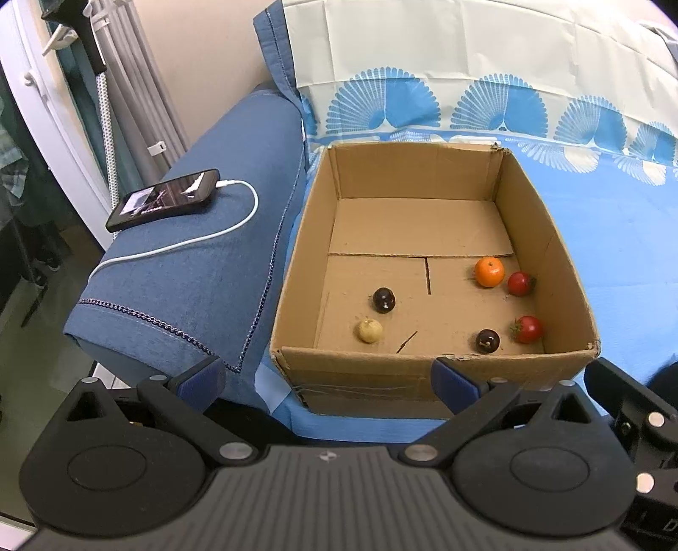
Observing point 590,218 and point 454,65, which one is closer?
point 590,218

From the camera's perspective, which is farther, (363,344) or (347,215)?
(347,215)

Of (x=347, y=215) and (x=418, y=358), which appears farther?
(x=347, y=215)

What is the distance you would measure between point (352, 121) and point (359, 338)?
0.548 metres

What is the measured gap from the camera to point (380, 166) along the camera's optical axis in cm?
45.9

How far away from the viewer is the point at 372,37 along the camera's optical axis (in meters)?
0.538

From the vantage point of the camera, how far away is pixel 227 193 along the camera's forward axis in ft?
1.219

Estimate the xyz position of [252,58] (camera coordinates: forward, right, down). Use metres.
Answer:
(0.744, -0.233, -0.670)

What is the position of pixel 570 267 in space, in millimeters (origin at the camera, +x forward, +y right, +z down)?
(243, 236, -15)

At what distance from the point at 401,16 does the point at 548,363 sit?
2.354 ft

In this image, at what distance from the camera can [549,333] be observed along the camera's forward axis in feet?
0.927

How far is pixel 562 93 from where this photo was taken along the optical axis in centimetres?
51.9

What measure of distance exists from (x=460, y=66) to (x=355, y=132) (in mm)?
308

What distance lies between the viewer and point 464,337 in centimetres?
32.9

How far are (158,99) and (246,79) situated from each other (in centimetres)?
29.7

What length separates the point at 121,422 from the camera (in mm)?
59

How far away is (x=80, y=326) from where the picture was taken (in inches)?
9.59

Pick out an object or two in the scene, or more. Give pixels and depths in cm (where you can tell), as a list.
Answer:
- phone [165,204]: 33.6 cm
- pale yellow fruit [368,330]: 33.3 cm
- white charging cable [199,240]
- open cardboard box [296,262]: 30.6 cm
